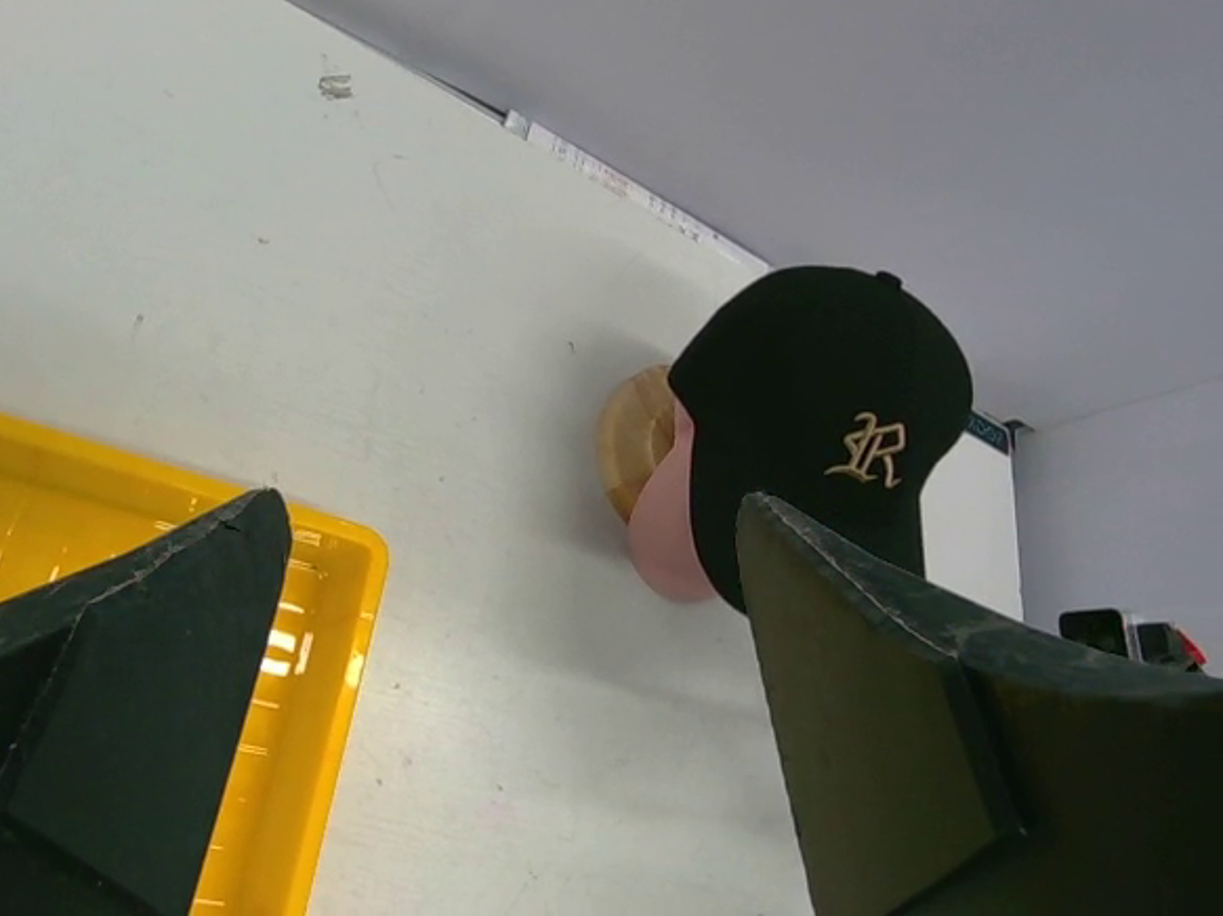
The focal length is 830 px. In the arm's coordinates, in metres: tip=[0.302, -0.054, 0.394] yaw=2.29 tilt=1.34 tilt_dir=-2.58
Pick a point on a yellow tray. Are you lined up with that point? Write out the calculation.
Yellow tray: pixel (47, 505)
Spot straight below the gripper: (157, 686)
Error right in the image ~ -0.072 m
Error up in the image ~ 0.089 m
Image right, in the arm's axes = (cos(yaw), sin(yaw)) = (cos(2.29), sin(2.29)) = (-0.659, 0.752)
Image up, in the arm's axes = (-sin(yaw), cos(yaw)) = (-0.752, -0.659)
Move = error right * image right + error up * image up = -0.072 * (-0.659, 0.752) + 0.089 * (-0.752, -0.659) = (-0.019, -0.113) m
Goal = tip + move = (0.302, -0.054) + (-0.019, -0.113) = (0.283, -0.167) m
Length of the move = sqrt((-0.019)**2 + (-0.113)**2) = 0.115 m
Lined up (within 0.02 m)? 0.115 >= 0.02, so no
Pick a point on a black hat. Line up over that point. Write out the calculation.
Black hat: pixel (822, 389)
Spot straight below the gripper: (157, 686)
Error right in the image ~ 0.299 m
Error up in the image ~ 0.164 m
Image right, in the arm's axes = (cos(yaw), sin(yaw)) = (cos(2.29), sin(2.29)) = (-0.659, 0.752)
Image up, in the arm's axes = (-sin(yaw), cos(yaw)) = (-0.752, -0.659)
Move = error right * image right + error up * image up = 0.299 * (-0.659, 0.752) + 0.164 * (-0.752, -0.659) = (-0.320, 0.117) m
Goal = tip + move = (0.302, -0.054) + (-0.320, 0.117) = (-0.018, 0.063) m
Length of the move = sqrt((-0.320)**2 + 0.117**2) = 0.341 m
Lined up to begin with (within 0.02 m)? 0.341 >= 0.02, so no
